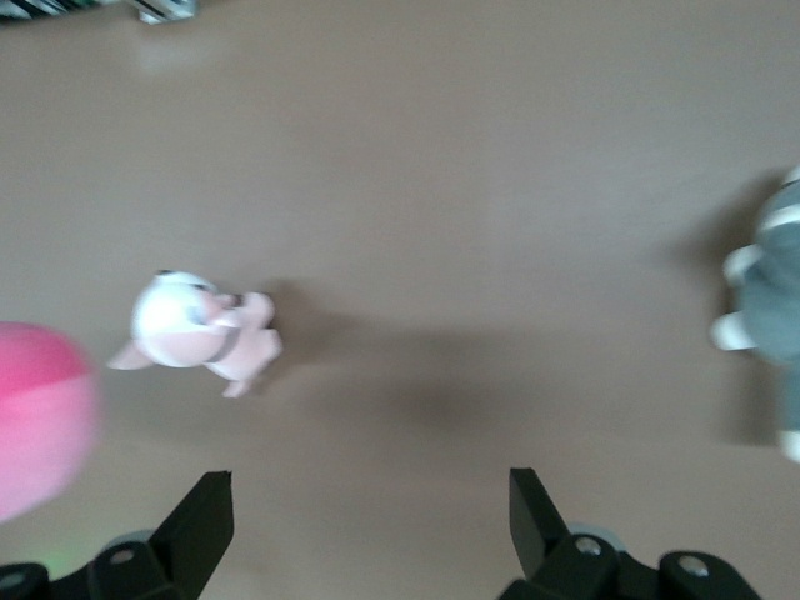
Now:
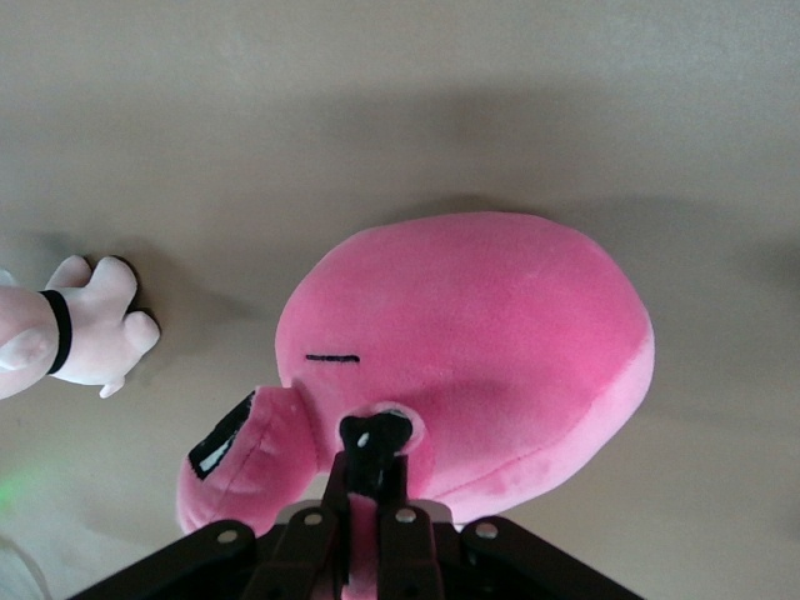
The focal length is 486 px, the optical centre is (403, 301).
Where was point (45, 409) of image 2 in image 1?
[159, 431]
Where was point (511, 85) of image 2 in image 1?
[519, 174]
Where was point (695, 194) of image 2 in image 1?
[619, 222]
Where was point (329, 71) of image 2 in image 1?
[419, 172]
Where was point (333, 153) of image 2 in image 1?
[419, 214]
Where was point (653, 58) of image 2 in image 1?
[587, 158]
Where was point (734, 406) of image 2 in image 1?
[667, 347]
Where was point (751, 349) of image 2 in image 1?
[667, 307]
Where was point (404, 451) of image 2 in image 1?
moved
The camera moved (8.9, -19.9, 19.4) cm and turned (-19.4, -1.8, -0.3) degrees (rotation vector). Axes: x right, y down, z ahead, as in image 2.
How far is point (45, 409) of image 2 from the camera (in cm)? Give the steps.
Match in image 1: (159, 431)
Lens distortion: small
Corrected for the turn = (159, 431) rotated by (19.4, 1.8, 0.3) degrees = (185, 262)
Disparity in y = 262 − 409 = -147 px
Pixels from centre = 262 − 301 = -39 px
Depth = (focal length × move down − pixels from centre × move ahead) / disparity = (486 × (-19.9) − (-39) × 19.4) / (-147) = (-9671.4 − (-756.6)) / (-147) = -8914.8 / (-147) = 60.6 cm
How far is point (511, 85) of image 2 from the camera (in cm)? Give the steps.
Match in image 1: (519, 174)
Lens distortion: small
Corrected for the turn = (519, 174) rotated by (19.4, 1.8, 0.3) degrees = (558, -29)
Disparity in y = -29 − 85 = -114 px
Pixels from centre = -29 − 301 = -330 px
Depth = (focal length × move down − pixels from centre × move ahead) / disparity = (486 × (-19.9) − (-330) × 19.4) / (-114) = (-9671.4 − (-6402)) / (-114) = -3269.4 / (-114) = 28.7 cm
